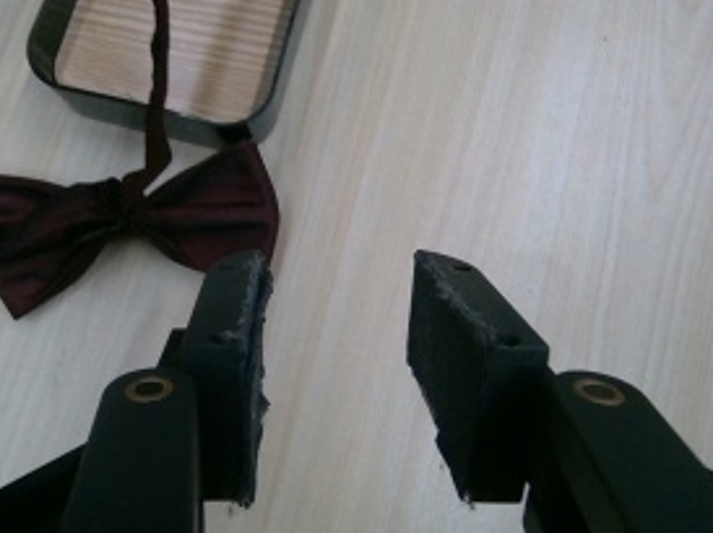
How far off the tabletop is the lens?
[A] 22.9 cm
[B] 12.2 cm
A
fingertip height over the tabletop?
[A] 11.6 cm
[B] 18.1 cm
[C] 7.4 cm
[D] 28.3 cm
A
